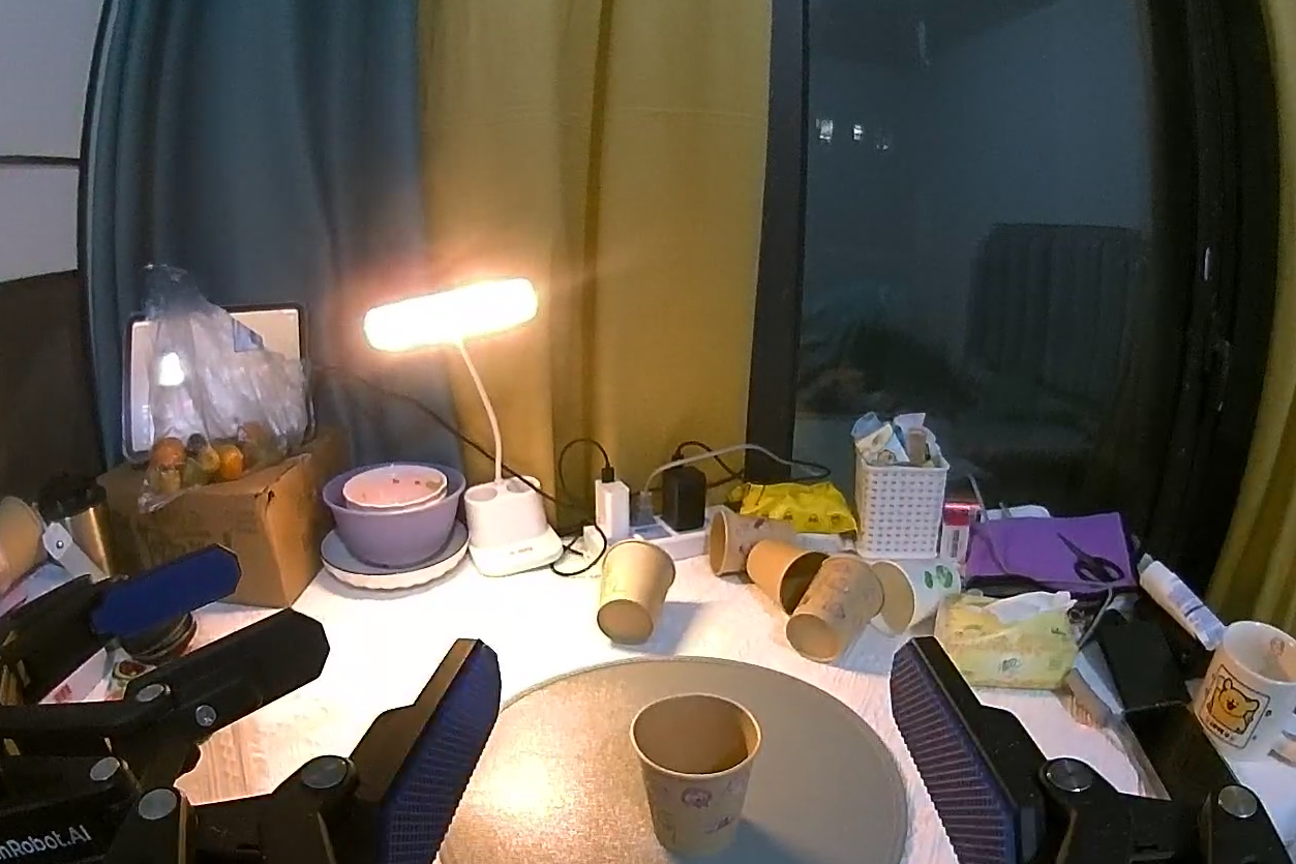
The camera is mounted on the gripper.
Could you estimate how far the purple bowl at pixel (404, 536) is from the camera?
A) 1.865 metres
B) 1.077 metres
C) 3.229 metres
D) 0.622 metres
D
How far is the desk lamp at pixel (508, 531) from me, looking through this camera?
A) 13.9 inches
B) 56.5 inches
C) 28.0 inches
C
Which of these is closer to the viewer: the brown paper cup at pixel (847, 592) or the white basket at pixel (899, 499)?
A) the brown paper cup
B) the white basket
A
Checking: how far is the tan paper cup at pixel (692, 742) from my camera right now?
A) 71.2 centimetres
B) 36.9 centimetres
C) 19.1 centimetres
B
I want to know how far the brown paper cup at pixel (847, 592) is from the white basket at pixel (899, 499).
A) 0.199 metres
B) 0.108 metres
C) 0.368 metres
A
